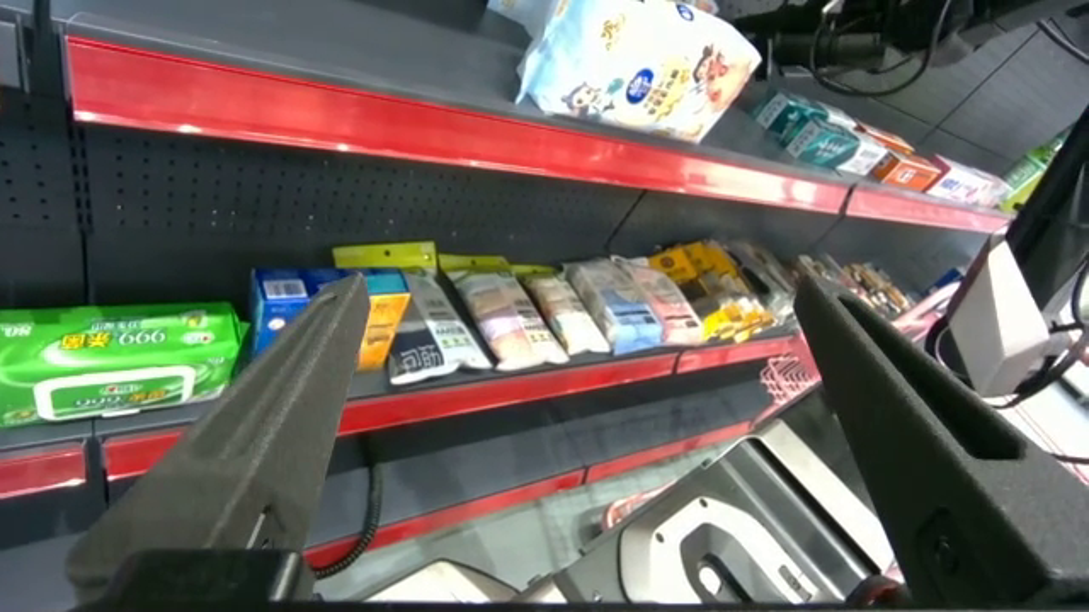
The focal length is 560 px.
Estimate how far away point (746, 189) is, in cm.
64.3
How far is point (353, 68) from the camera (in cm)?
36.2
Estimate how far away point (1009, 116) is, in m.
1.496
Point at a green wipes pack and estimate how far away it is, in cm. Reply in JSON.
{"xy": [96, 359], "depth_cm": 51.4}
